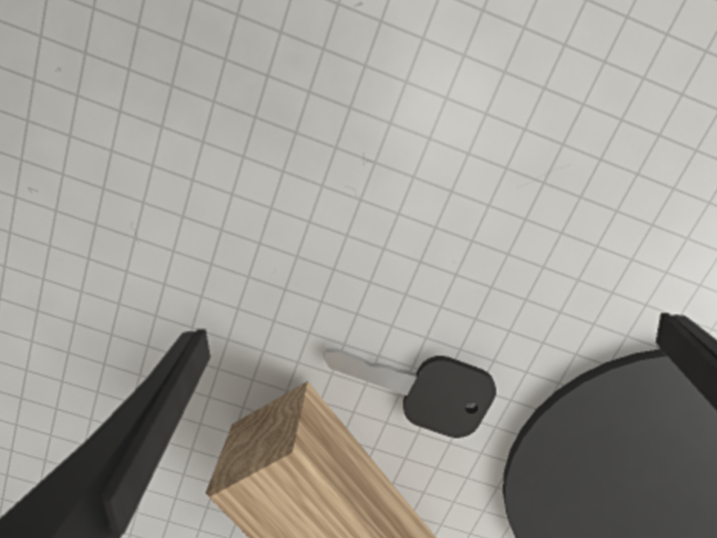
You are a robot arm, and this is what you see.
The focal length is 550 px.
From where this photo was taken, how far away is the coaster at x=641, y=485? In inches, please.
7.0
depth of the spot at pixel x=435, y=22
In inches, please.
5.1
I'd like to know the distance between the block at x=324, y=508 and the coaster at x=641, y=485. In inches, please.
4.1
